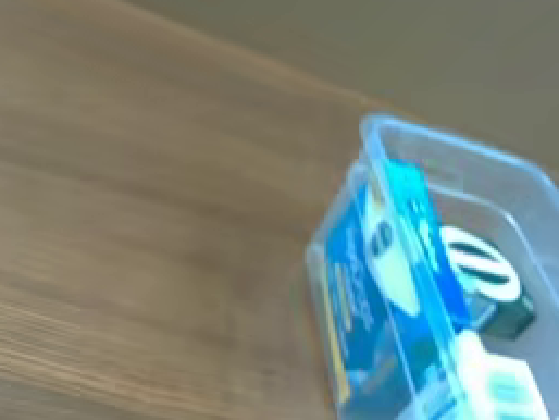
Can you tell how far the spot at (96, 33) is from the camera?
531 mm

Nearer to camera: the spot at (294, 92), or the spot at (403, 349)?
the spot at (403, 349)

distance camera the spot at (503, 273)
425 mm

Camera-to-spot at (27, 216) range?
370 mm

